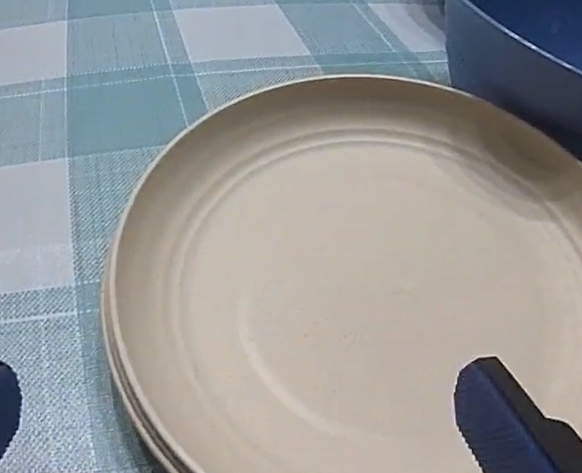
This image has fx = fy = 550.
Input: Estimate how far from the lens the spot at (x=194, y=190) is. No need to be exact. Don't use digits.
Output: two hundred fourteen millimetres
Input: distance camera the spot at (x=95, y=154)
No need to be exact. Don't use digits.
Output: two hundred fifty millimetres
Input: Could you figure out which of the spot at (x=124, y=45) and the spot at (x=397, y=161) is farther away?
Output: the spot at (x=124, y=45)
Input: How far does the spot at (x=580, y=182) lie from the point of view of this shot? No need to be exact. Don't use digits.
Output: two hundred thirteen millimetres
